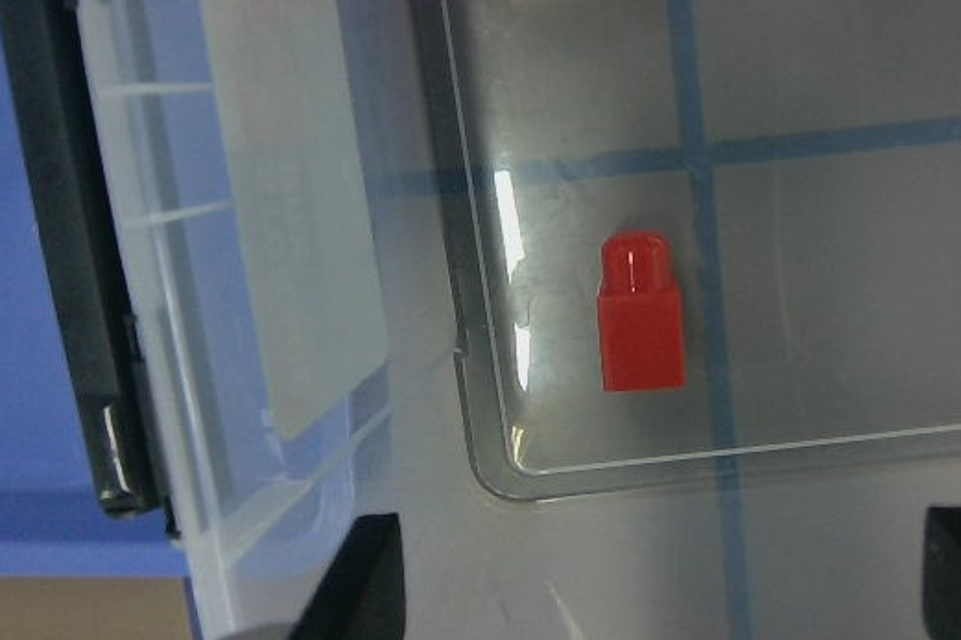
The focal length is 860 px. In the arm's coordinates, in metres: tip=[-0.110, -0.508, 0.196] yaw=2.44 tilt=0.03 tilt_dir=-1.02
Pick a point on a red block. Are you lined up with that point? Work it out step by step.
Red block: pixel (642, 338)
Spot straight below the gripper: (641, 334)
Error right in the picture ≈ 0.001 m
Error up in the picture ≈ -0.001 m
Picture right, in the arm's axes = (cos(yaw), sin(yaw)) = (cos(2.44), sin(2.44)) = (-0.764, 0.645)
Picture up, in the arm's axes = (-sin(yaw), cos(yaw)) = (-0.645, -0.764)
Move = error right · picture right + error up · picture up = 0.001 · (-0.764, 0.645) + (-0.001) · (-0.645, -0.764) = (0.000, 0.001) m
Target = tip + move = (-0.110, -0.508) + (0.000, 0.001) = (-0.110, -0.507) m
Length of the move = √(0.000² + 0.001²) = 0.001 m
Lined up (within 0.02 m)? 0.001 < 0.02, so yes
